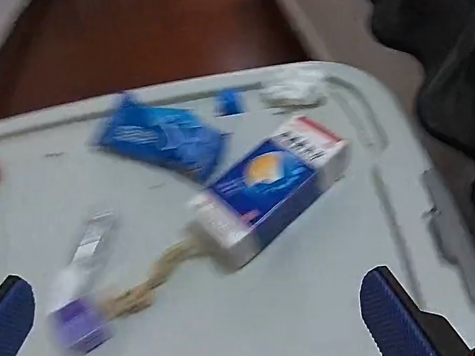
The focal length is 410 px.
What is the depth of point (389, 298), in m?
0.089
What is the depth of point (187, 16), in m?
1.332
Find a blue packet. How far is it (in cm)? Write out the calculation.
Position in the image: (176, 139)
Edge pixels: (153, 163), (173, 109)
Size in pixels = √((173 - 153)² + (163 - 109)²) = 58 px
True size ≈ 4.9 cm
Depth = focal length × true size / size in pixels = 410 × 4.9 / 58 = 34.6 cm
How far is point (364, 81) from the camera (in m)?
0.353
